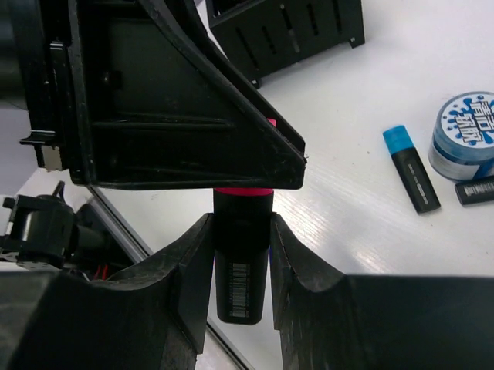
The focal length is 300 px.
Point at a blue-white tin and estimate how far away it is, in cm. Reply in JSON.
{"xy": [461, 148], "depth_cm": 26.9}
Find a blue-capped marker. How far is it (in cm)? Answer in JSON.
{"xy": [404, 153], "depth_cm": 33.8}
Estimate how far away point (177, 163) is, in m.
0.117
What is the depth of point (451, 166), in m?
0.299
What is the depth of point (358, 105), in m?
0.402
